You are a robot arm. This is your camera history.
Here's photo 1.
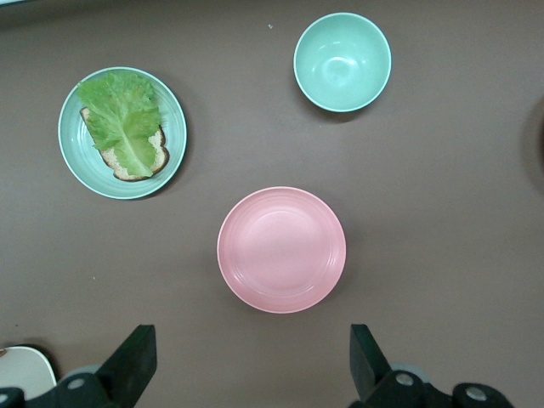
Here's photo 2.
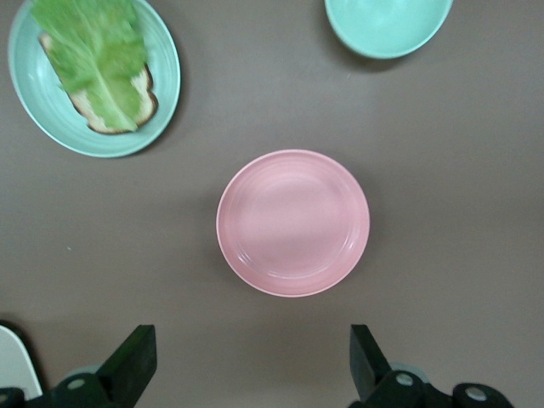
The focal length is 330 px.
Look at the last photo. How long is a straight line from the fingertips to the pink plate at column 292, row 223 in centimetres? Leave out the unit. 28.7
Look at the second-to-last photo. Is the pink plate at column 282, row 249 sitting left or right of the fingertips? right
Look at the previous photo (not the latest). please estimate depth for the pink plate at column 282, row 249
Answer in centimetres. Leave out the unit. 52.5
